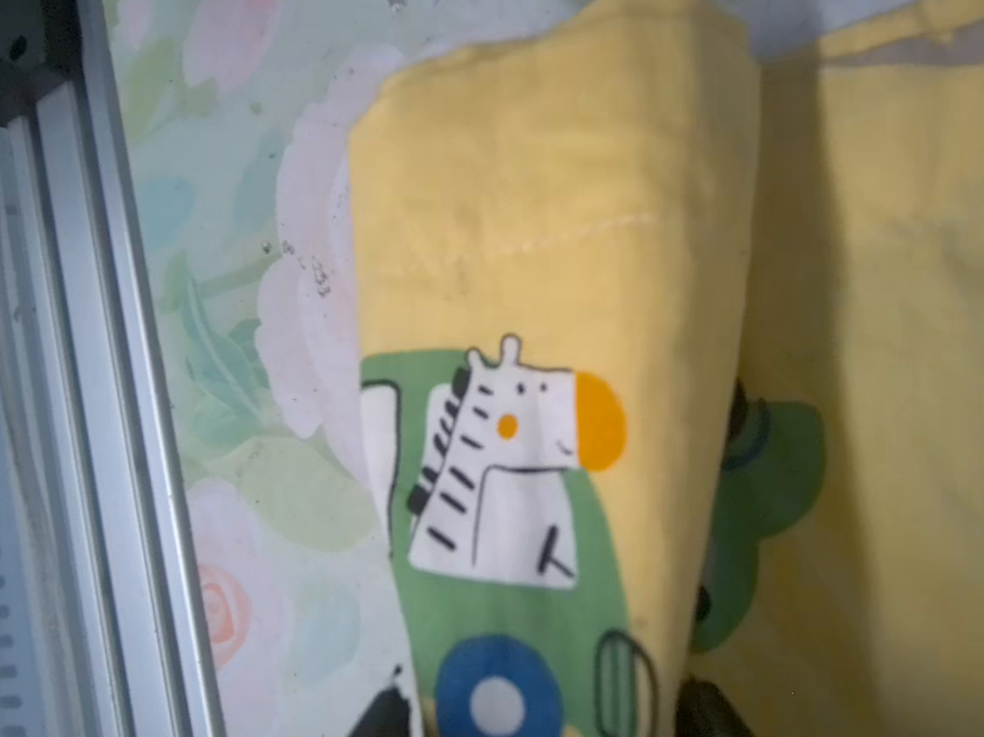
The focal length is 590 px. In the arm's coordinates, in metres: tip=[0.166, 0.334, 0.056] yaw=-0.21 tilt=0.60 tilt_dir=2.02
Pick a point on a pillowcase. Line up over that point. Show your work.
Pillowcase: at (555, 195)
Where the gripper would land: (530, 705)
Gap right in the image ~ 0.003 m
Gap up in the image ~ 0.076 m
Image right, in the arm's axes = (cos(yaw), sin(yaw)) = (cos(-0.21), sin(-0.21)) = (0.978, -0.208)
Image up, in the arm's axes = (-sin(yaw), cos(yaw)) = (0.208, 0.978)
Move = gap right * image right + gap up * image up = 0.003 * (0.978, -0.208) + 0.076 * (0.208, 0.978) = (0.019, 0.074) m
New position = tip + move = (0.166, 0.334) + (0.019, 0.074) = (0.185, 0.408) m
Distance to move = sqrt(0.019**2 + 0.074**2) = 0.076 m
Lined up before the move (within 0.02 m)? 0.076 >= 0.02, so no
